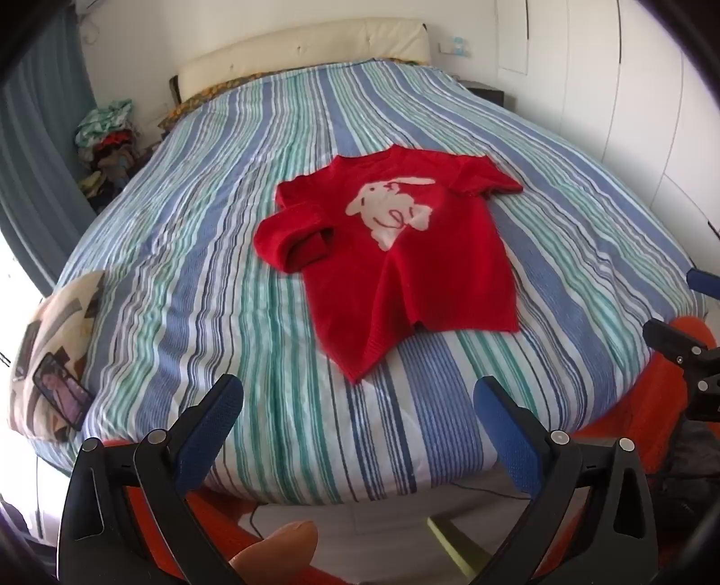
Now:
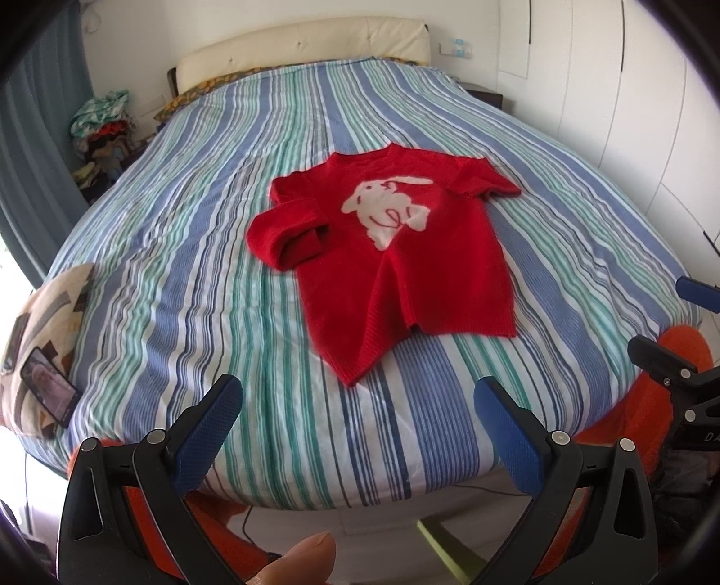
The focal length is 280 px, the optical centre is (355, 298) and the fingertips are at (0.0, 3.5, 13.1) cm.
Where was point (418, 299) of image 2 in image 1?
[421, 297]
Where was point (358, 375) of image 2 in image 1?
[364, 372]
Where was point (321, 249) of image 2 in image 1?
[326, 251]
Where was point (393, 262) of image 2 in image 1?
[396, 262]
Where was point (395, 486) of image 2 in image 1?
[401, 480]
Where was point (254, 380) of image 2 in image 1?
[263, 380]
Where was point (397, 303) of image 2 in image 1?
[400, 302]
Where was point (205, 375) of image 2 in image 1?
[215, 376]
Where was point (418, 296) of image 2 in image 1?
[421, 295]
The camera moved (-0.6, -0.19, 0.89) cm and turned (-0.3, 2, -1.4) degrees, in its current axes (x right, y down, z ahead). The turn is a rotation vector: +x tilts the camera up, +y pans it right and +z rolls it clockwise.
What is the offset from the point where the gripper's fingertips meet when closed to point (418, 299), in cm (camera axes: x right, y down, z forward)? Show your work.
In image 1: (421, 297)
Lens distortion: small
With the camera's turn undone = (421, 297) rotated by (0.3, -2, 1.4) degrees = (411, 297)
Disparity in x = 411 - 418 = -7 px, too small to triangulate
Depth ≈ 30.5 cm
Right of the camera = (x - centre x) · depth / focal length = (418 - 355) · 30.5 / 280 = 6.9 cm
Down from the camera = (y - centre y) · depth / focal length = (299 - 298) · 30.5 / 280 = 0.1 cm
Offset = (right, down, depth) - fingertips = (6.9, 0.1, 30.5) - (0.0, 3.5, 13.1) = (6.9, -3.4, 17.4) cm
Between the fingers? no
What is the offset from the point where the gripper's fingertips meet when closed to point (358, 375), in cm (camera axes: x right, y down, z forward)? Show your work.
In image 1: (364, 372)
Lens distortion: small
With the camera's turn undone = (364, 372) rotated by (0.3, -2, 1.4) degrees = (352, 370)
Disparity in x = 352 - 358 = -6 px, too small to triangulate
Depth ≈ 26.4 cm
Right of the camera = (x - centre x) · depth / focal length = (358 - 355) · 26.4 / 280 = 0.3 cm
Down from the camera = (y - centre y) · depth / focal length = (375 - 298) · 26.4 / 280 = 7.3 cm
Offset = (right, down, depth) - fingertips = (0.3, 7.3, 26.4) - (0.0, 3.5, 13.1) = (0.3, 3.8, 13.3) cm
Between the fingers? no
